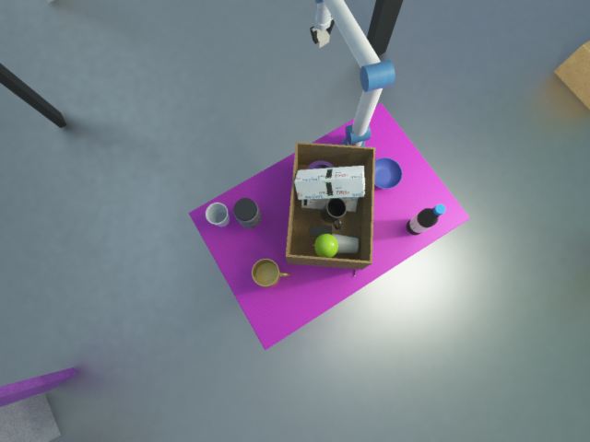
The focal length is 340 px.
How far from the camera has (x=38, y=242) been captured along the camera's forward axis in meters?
2.040

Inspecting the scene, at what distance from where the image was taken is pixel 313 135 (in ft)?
7.191

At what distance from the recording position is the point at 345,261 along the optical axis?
40.34 inches

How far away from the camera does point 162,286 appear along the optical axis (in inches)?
77.44

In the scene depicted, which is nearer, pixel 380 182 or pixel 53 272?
pixel 380 182

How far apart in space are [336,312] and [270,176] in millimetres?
992

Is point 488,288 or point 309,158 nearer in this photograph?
point 309,158

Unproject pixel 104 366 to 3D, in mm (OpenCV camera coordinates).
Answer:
(-1037, 791, 1865)

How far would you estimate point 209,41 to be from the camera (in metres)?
2.378

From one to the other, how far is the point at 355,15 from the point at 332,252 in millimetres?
2084

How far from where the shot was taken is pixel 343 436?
1.768 meters

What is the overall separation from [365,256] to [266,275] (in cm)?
34.2

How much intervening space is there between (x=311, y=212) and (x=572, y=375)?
5.789ft

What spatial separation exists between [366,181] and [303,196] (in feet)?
0.830

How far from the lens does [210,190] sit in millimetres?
2109

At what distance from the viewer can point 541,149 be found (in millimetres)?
2150

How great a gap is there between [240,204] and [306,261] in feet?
0.935

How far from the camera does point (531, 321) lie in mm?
1897

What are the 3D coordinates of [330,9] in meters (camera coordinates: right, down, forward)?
(0.105, -0.624, 1.010)

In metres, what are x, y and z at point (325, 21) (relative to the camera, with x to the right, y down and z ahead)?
(0.107, -0.692, 1.187)

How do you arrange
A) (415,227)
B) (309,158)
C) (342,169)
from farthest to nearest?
(309,158)
(415,227)
(342,169)

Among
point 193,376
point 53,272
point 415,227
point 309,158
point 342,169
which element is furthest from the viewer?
point 53,272
